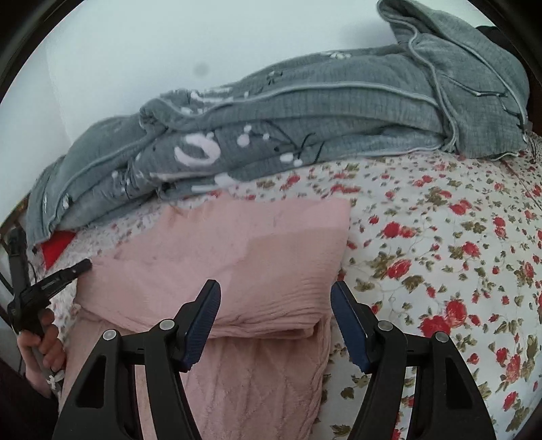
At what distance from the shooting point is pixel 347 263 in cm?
17.1

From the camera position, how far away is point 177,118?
0.358 m

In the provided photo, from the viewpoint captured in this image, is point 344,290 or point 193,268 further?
point 193,268

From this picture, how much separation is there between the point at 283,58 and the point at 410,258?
2.101 ft

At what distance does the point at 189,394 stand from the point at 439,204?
0.299 meters

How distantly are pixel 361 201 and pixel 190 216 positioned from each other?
9.77 inches

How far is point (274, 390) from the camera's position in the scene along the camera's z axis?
0.101 m

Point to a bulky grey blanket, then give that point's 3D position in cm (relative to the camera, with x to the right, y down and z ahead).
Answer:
[305,129], at (4.8, -16.2, 30.5)

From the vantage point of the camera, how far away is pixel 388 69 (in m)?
0.235

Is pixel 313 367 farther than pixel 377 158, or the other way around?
pixel 377 158

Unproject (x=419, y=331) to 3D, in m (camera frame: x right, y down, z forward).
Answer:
(0.093, 0.065, 0.100)

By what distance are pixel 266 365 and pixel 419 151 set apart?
0.375m

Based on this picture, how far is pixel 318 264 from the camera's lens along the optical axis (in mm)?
149

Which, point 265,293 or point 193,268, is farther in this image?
point 193,268

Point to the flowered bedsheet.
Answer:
(457, 271)

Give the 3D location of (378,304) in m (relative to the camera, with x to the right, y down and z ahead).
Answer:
(0.074, 0.053, 0.130)

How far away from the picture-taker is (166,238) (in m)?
0.289

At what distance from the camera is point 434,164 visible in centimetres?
24.4

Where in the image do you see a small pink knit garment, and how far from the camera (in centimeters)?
(237, 257), 20.5 centimeters

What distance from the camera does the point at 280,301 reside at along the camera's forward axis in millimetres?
132
